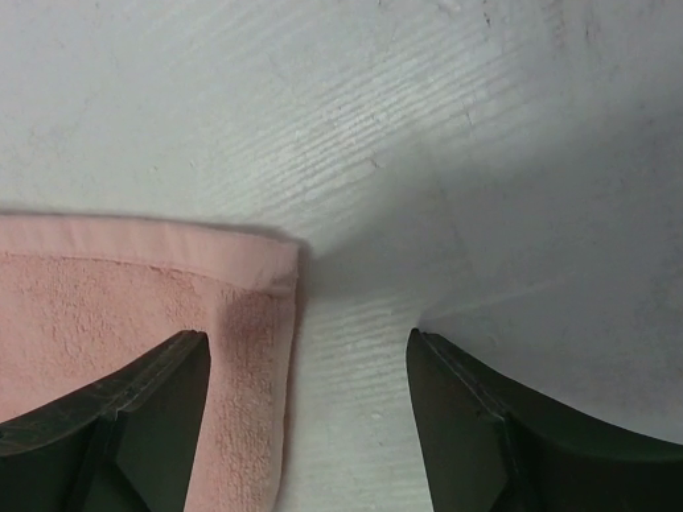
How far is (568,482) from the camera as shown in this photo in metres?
0.061

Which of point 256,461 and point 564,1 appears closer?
point 564,1

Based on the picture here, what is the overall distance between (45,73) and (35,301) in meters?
0.089

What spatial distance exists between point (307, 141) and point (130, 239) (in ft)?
0.242

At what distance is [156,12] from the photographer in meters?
0.146

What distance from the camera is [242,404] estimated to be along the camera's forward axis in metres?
0.175

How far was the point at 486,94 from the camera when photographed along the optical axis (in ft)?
0.413

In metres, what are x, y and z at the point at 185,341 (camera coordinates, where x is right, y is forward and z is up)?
(-0.040, 0.129, -0.022)

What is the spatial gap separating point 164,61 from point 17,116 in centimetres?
6.5

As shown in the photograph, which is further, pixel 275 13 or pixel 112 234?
pixel 112 234

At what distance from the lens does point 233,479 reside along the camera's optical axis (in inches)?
7.41

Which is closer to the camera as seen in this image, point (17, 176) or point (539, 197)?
point (539, 197)

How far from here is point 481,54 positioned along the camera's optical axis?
0.124 metres

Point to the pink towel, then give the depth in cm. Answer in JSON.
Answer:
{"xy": [49, 314], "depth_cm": 19.7}

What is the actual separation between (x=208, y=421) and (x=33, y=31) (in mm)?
143

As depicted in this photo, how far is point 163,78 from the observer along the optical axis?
15.1 centimetres

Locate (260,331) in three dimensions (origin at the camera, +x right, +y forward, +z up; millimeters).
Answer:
(-26, 165, -24)

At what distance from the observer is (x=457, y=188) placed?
0.135 metres
